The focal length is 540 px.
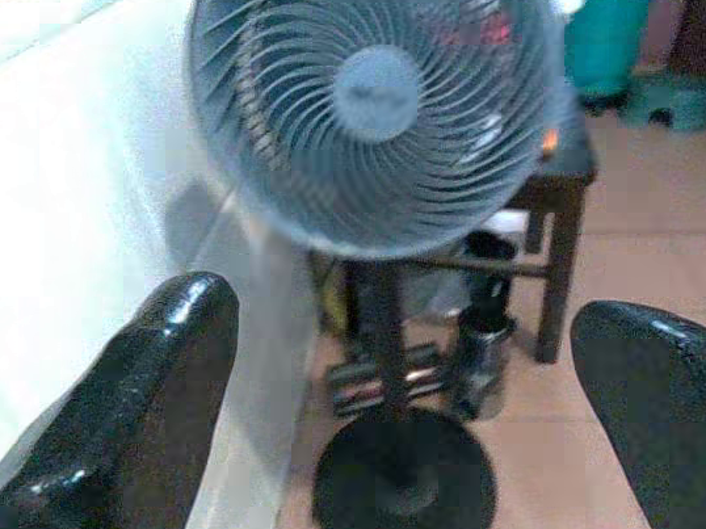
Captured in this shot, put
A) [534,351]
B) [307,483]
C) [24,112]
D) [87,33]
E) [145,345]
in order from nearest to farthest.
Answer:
[145,345] → [24,112] → [87,33] → [307,483] → [534,351]

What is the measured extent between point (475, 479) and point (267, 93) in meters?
0.694

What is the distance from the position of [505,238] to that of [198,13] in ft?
2.664

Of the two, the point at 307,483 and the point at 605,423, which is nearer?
the point at 605,423

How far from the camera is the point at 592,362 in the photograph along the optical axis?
97 millimetres

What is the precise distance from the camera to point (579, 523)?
78.5 centimetres

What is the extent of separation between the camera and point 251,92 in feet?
1.266

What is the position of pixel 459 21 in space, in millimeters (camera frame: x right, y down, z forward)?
(68, -153, 338)

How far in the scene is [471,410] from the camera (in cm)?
92.1

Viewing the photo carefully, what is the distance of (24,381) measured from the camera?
338 mm

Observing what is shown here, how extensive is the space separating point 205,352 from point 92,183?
1.202 feet

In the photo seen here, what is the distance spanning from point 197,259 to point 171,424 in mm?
504

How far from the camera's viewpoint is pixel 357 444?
89.7 centimetres

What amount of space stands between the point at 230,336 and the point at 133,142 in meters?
0.401

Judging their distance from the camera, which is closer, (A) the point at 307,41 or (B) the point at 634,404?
(B) the point at 634,404

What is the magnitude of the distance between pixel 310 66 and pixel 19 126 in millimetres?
184

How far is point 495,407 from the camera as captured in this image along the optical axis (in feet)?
3.047

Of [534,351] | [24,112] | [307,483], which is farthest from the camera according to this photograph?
[534,351]

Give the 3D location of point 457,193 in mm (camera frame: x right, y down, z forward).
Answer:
(74, -50, 377)

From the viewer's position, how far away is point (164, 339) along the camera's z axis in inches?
2.96

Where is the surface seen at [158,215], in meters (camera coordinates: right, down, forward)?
(-0.172, -0.042, 0.486)

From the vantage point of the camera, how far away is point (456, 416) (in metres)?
0.933
